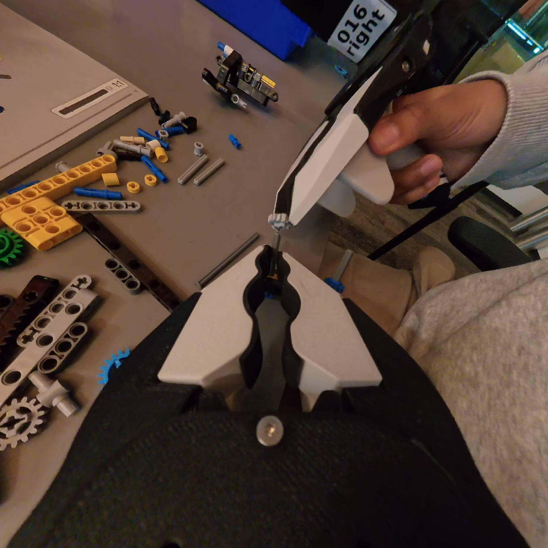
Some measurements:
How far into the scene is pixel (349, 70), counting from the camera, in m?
0.426
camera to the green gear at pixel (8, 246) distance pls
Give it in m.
0.112
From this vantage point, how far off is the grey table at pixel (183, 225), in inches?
6.4
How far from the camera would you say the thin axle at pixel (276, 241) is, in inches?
5.6
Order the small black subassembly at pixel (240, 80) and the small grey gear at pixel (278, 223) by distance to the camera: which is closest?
small grey gear
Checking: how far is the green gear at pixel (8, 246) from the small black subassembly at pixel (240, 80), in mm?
246
